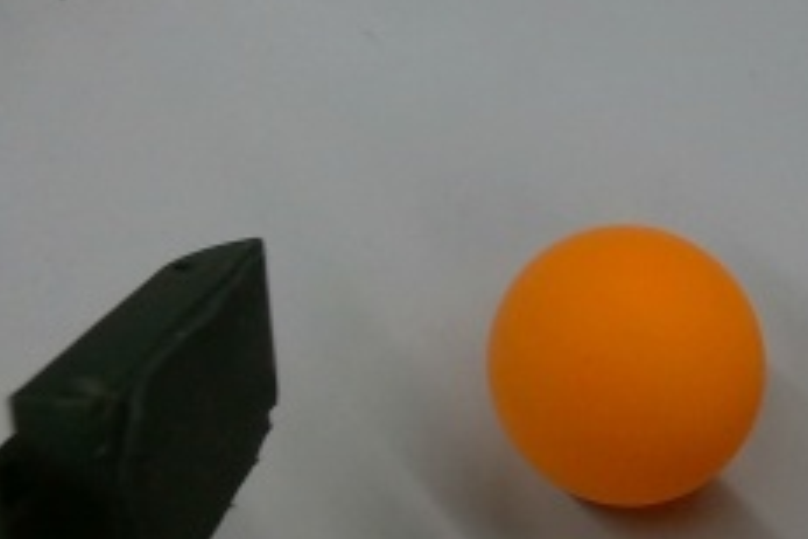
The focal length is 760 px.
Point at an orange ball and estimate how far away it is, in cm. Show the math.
Location: (627, 362)
Edges: (528, 266), (726, 463)
Span in pixels = sqrt((726 - 528)^2 + (463 - 266)^2) = 279 px
Physical span: about 3.8 cm
Distance from the camera = focal length * physical span / span in pixels = 760 * 3.8 / 279 = 10.4 cm
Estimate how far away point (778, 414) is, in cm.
13.0
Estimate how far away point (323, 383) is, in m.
0.131
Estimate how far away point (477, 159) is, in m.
0.161
